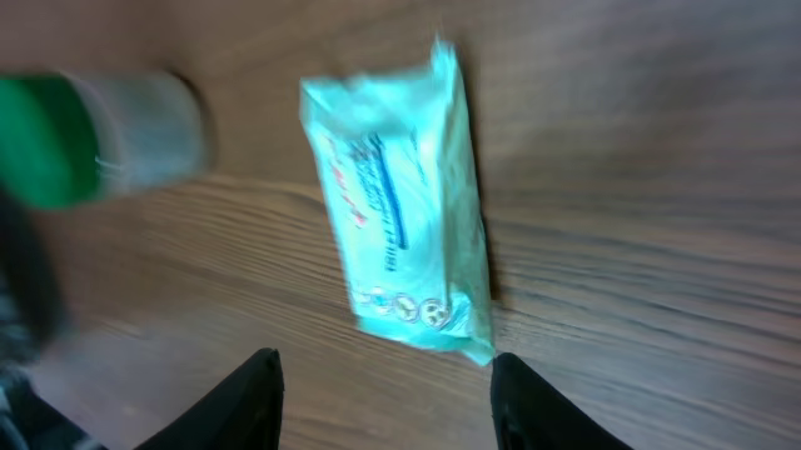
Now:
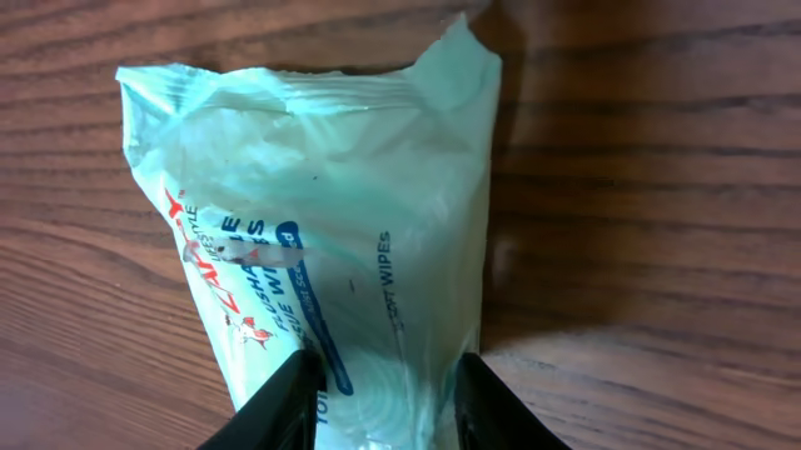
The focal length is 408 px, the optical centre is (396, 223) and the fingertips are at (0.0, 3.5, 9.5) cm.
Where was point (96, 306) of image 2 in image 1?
[284, 237]
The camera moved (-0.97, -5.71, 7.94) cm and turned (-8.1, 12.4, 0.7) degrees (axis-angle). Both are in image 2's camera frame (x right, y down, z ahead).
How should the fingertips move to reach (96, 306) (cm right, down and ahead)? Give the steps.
Same point in image 1: (284, 237)
Lens distortion: small
With the camera's turn undone = (284, 237) rotated by (8.1, -12.4, -0.7) degrees = (180, 180)
Shift in y = 180 - 306 = -126 px
Pixels from centre = 180 - 223 = -43 px
Depth = (focal length * move down - pixels from centre * move ahead) / shift = (408 * (-5.71) - (-43) * 7.94) / (-126) = (-2329.68 - (-341.42)) / (-126) = -1988.26 / (-126) = 15.8 cm
Right of the camera: about -11.8 cm
Down from the camera: about 3.3 cm
Offset = (right, down, depth) - fingertips = (-11.8, 3.3, 15.8) - (0.0, 3.5, 9.5) = (-11.8, -0.2, 6.3) cm
Between the fingers? no
